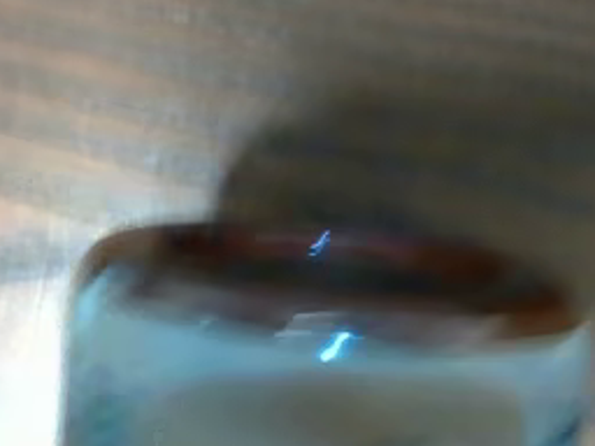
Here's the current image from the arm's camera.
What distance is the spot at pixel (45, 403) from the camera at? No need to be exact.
15 centimeters
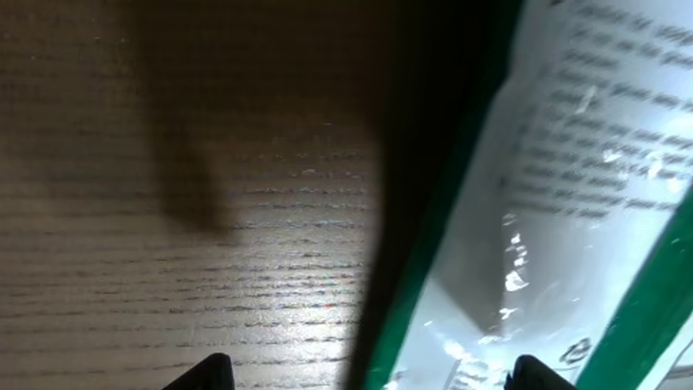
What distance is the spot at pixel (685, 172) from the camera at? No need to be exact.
9 centimeters
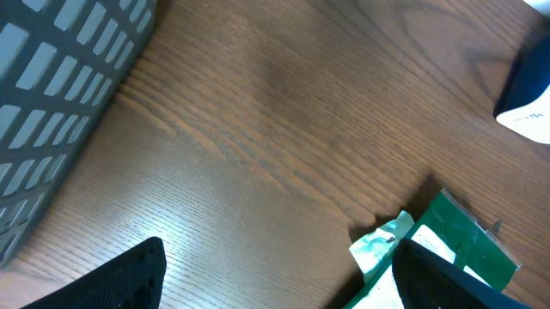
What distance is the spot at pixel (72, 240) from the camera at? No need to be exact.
28 centimeters
